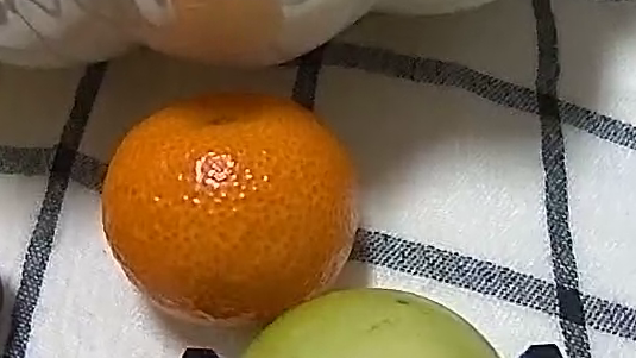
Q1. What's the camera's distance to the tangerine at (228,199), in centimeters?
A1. 12 cm

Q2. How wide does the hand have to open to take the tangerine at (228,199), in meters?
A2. 0.05 m

